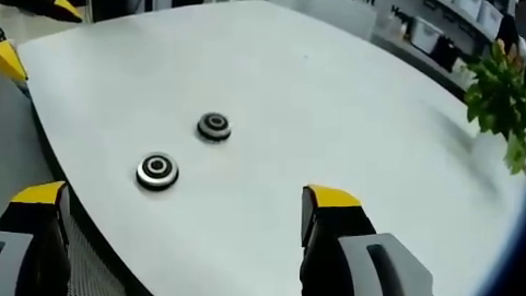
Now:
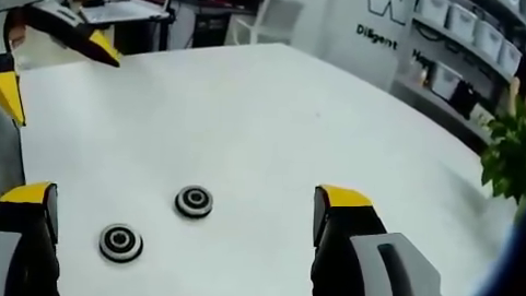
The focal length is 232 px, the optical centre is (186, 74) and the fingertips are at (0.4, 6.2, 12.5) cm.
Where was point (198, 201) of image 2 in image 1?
[219, 124]
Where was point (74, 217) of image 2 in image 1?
[105, 157]
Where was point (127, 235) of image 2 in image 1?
[164, 161]
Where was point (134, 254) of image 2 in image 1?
[172, 179]
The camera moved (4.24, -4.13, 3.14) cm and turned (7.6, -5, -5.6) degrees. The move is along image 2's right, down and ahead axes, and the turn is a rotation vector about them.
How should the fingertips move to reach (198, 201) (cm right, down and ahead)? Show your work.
In image 1: (219, 124)
Lens distortion: too large to triangulate
Estimated depth: about 23.6 cm
Right of the camera: about 1.4 cm
Down from the camera: about 14.5 cm
Offset = (right, down, depth) - fingertips = (1.4, 14.5, 23.6) - (0.4, 6.2, 12.5) = (1.0, 8.3, 11.1) cm
Between the fingers? no
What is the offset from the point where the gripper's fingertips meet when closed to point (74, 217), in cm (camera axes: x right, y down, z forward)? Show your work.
In image 1: (105, 157)
Lens distortion: too large to triangulate
Estimated depth: about 20.0 cm
Right of the camera: about -12.4 cm
Down from the camera: about 15.9 cm
Offset = (right, down, depth) - fingertips = (-12.4, 15.9, 20.0) - (0.4, 6.2, 12.5) = (-12.8, 9.7, 7.5) cm
Between the fingers? no
